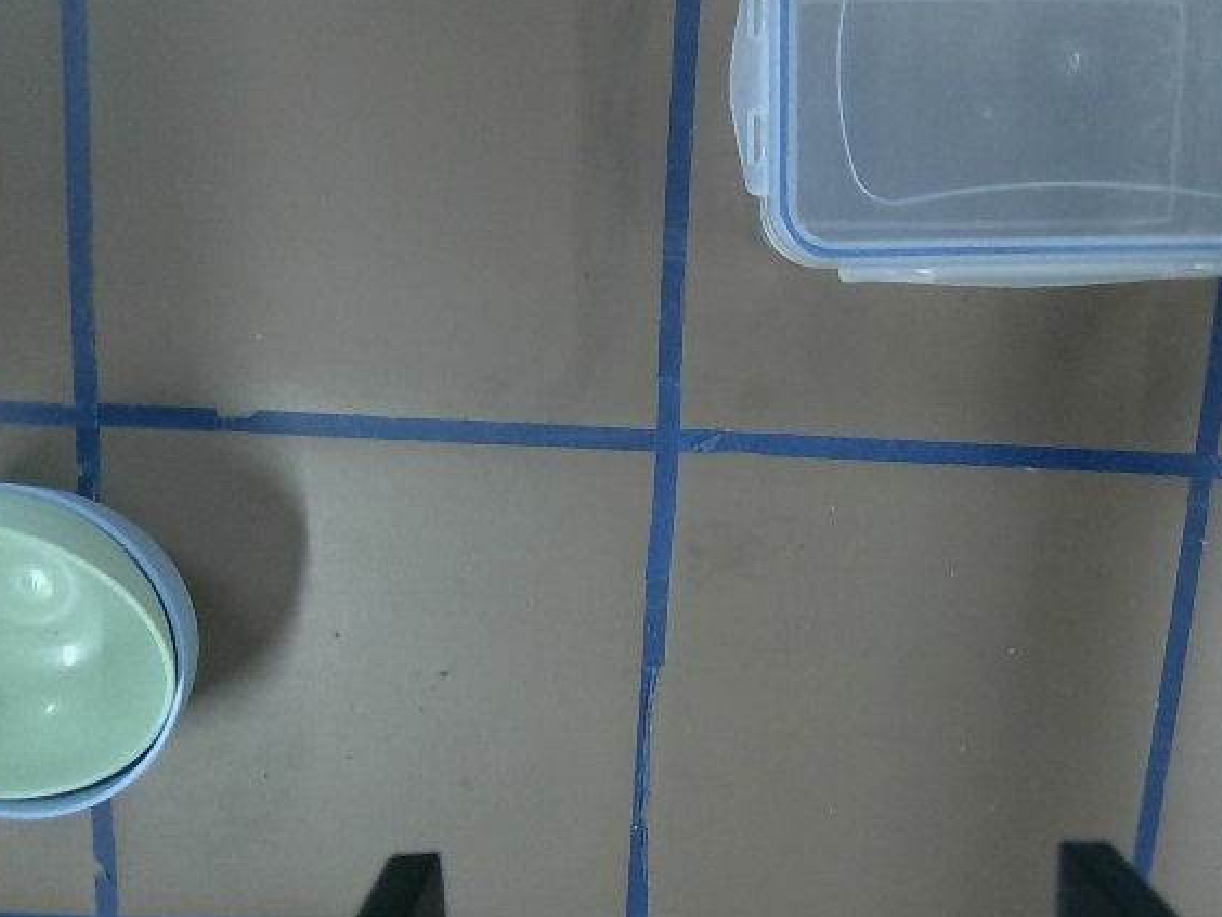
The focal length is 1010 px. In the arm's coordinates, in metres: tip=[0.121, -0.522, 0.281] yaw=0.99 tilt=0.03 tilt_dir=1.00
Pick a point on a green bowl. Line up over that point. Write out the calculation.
Green bowl: at (74, 679)
Going straight down, the gripper lands at: (676, 566)
Gap right in the image: about -0.257 m
Gap up in the image: about -0.037 m
Image right, in the arm's axes = (cos(yaw), sin(yaw)) = (cos(0.99), sin(0.99)) = (0.549, 0.836)
Image up, in the arm's axes = (-sin(yaw), cos(yaw)) = (-0.836, 0.549)
Move = gap right * image right + gap up * image up = -0.257 * (0.549, 0.836) + (-0.037) * (-0.836, 0.549) = (-0.110, -0.235) m
Goal = tip + move = (0.121, -0.522) + (-0.110, -0.235) = (0.011, -0.757) m
Length of the move = sqrt((-0.110)^2 + (-0.235)^2) = 0.259 m
Lined up before the move (within 0.02 m)? 0.259 >= 0.02, so no
